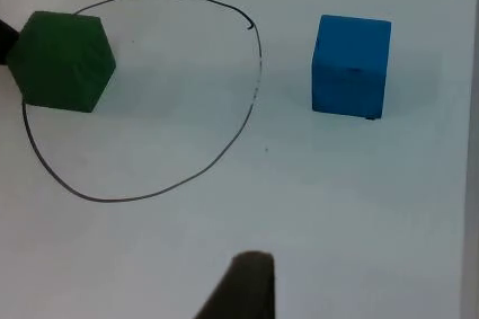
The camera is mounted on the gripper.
The real width of the green cube at pixel (61, 61) is roughly 72 mm.
The z-distance from the camera to the blue cube at pixel (348, 69) is 438 mm.
The physical width of the blue cube at pixel (348, 69) comes out to 48 mm.
A string stretched from the green cube at pixel (61, 61) to the blue cube at pixel (348, 69) would measure 188 mm.
